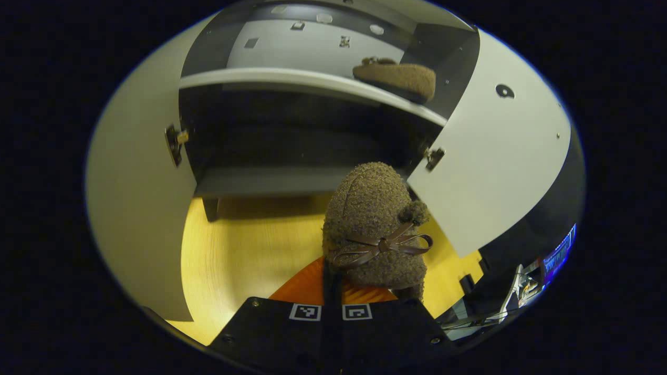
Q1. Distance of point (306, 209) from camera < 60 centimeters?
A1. yes

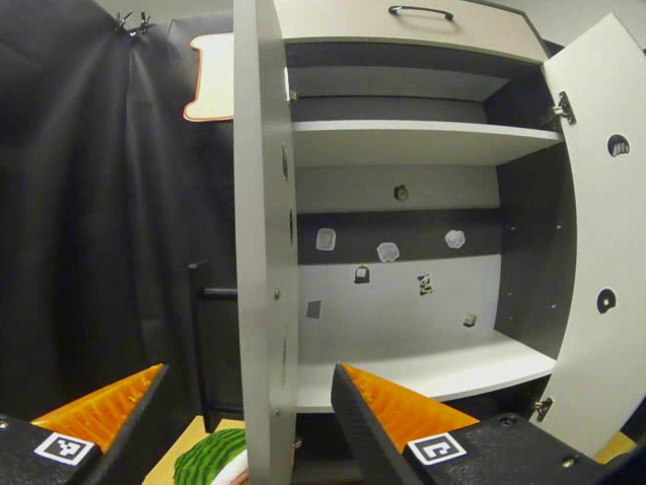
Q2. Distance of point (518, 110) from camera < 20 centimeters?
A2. no

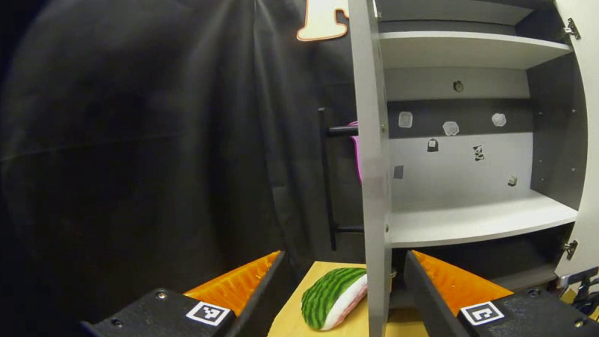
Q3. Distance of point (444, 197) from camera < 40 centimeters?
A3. no

